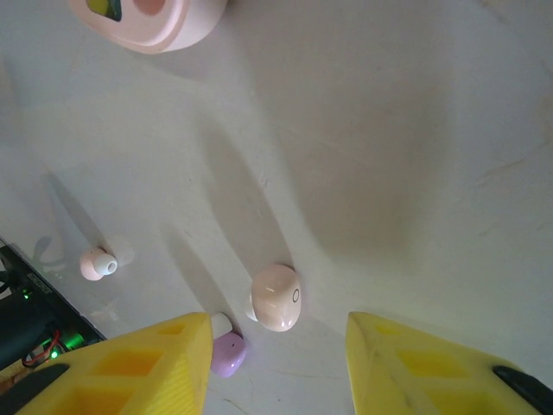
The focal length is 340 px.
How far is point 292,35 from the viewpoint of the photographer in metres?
0.08

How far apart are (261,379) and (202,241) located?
6.9 cm

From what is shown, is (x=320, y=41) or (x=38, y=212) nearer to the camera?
(x=320, y=41)

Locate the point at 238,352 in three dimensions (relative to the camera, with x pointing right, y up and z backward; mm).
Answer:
(-15, -60, -140)

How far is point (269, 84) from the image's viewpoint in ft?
0.28

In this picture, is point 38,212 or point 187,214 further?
point 38,212

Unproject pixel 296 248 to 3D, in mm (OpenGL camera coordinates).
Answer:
(7, -12, -103)

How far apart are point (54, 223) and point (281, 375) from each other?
20.4cm

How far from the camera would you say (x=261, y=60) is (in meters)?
0.08

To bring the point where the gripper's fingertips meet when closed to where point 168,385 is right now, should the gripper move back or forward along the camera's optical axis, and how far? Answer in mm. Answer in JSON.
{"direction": "back", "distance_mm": 33}

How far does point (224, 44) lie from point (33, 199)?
24.1 cm

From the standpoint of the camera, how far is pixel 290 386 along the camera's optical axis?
13.7 centimetres

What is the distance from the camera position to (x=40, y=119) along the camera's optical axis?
0.18 metres

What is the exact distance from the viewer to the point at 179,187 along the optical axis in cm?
12.8

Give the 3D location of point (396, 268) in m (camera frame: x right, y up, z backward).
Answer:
(0.030, -0.015, -0.084)

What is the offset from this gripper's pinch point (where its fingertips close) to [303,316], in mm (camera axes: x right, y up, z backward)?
(8, -3, -20)

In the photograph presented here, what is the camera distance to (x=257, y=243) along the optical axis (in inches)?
4.45

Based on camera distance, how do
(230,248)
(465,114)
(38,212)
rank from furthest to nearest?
(38,212)
(230,248)
(465,114)

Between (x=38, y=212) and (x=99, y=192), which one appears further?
(x=38, y=212)

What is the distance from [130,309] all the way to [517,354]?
21.0 centimetres

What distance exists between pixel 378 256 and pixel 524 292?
0.100 feet

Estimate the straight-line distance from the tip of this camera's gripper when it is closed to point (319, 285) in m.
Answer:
0.02

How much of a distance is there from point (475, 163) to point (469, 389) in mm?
40

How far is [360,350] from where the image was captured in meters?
0.08

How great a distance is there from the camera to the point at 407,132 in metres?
0.07

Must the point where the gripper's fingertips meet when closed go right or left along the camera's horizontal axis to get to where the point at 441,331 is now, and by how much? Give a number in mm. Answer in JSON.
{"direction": "right", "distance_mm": 40}

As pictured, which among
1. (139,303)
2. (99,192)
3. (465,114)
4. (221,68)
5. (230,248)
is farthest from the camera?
(139,303)
